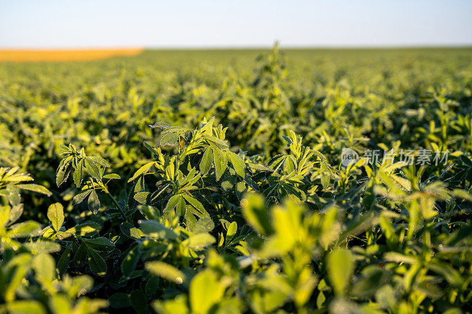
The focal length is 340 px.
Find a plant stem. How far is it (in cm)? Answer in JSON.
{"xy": [115, 202], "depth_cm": 34.1}
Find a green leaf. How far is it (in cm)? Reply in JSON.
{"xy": [340, 270], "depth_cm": 18.1}
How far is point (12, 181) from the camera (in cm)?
34.2
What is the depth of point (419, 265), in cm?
21.3
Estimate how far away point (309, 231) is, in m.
0.186
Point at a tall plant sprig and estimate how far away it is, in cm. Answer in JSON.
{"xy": [187, 165], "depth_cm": 32.2}
